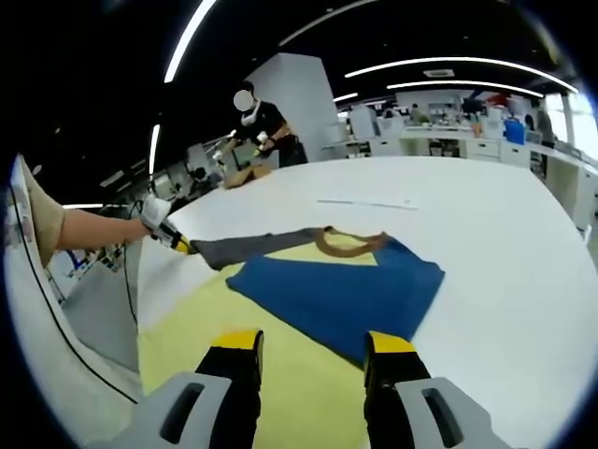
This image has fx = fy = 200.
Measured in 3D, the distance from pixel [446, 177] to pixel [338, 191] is thirty-five centimetres.
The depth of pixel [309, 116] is two hundred sixty-five centimetres.
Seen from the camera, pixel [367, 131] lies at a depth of two hundred nine centimetres.
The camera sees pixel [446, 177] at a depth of forty-seven centimetres.
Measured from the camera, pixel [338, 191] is fifty-nine centimetres away.
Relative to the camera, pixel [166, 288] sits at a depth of thirty-seven centimetres.
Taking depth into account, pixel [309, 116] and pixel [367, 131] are one hundred seven centimetres apart.
